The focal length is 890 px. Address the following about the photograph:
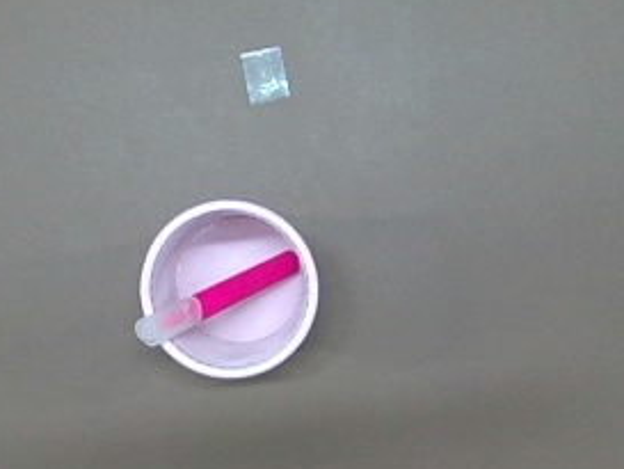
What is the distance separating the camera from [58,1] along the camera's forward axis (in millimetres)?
533

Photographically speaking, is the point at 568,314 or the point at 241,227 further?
the point at 568,314

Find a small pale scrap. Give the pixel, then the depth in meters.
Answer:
[266,76], 0.536 meters

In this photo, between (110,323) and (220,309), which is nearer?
(220,309)

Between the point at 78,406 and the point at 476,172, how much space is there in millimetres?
281

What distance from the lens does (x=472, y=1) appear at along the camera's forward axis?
0.54 m

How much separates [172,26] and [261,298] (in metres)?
0.17

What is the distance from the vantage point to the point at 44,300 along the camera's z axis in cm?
53.6

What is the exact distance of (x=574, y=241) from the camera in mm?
543

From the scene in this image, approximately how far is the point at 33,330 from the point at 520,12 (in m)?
0.34

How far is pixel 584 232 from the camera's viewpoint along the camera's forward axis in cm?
54.3

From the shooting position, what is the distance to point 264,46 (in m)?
0.54

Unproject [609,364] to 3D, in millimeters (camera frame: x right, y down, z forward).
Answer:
(182, 81, 545)

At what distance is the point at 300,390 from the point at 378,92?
0.601 feet

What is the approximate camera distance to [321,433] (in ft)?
1.78

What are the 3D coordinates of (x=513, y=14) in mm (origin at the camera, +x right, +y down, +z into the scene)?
(115, -124, 539)

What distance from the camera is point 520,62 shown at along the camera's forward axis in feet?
1.77
